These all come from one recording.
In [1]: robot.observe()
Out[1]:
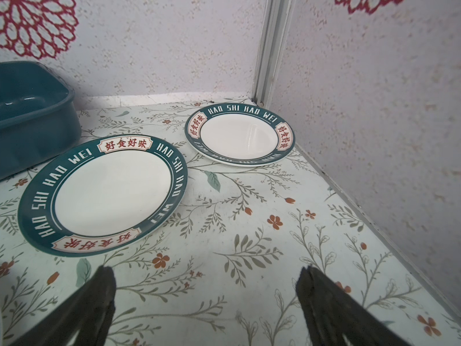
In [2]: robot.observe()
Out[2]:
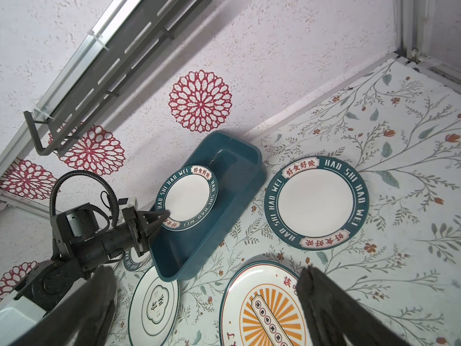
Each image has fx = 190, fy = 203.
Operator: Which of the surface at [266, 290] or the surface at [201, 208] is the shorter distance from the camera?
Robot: The surface at [266, 290].
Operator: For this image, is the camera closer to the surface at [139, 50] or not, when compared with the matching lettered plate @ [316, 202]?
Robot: Yes.
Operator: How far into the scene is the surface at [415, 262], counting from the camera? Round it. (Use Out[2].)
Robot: About 29 cm.
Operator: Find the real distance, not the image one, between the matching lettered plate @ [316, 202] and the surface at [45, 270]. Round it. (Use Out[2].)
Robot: About 50 cm.
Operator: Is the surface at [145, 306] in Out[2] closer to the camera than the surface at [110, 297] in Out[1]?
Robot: No.
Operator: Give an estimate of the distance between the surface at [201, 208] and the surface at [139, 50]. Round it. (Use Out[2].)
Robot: About 34 cm.
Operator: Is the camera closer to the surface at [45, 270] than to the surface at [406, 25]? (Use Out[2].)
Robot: Yes.
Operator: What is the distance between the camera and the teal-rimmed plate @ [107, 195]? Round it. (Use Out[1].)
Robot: About 22 cm.
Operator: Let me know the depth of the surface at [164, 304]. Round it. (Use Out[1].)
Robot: About 16 cm.
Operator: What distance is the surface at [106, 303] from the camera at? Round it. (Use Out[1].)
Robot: About 8 cm.
